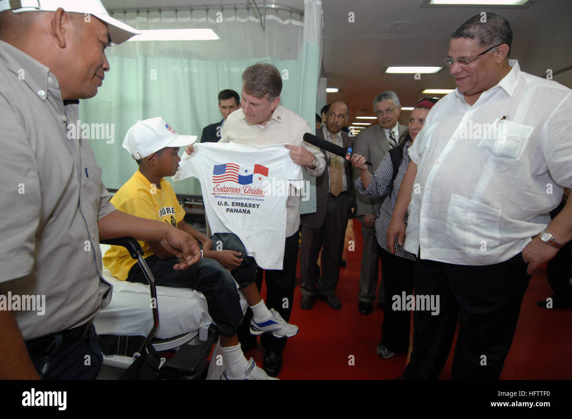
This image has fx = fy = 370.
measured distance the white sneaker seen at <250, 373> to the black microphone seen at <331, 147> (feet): 2.9
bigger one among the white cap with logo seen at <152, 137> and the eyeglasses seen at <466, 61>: white cap with logo
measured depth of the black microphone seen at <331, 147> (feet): 4.8
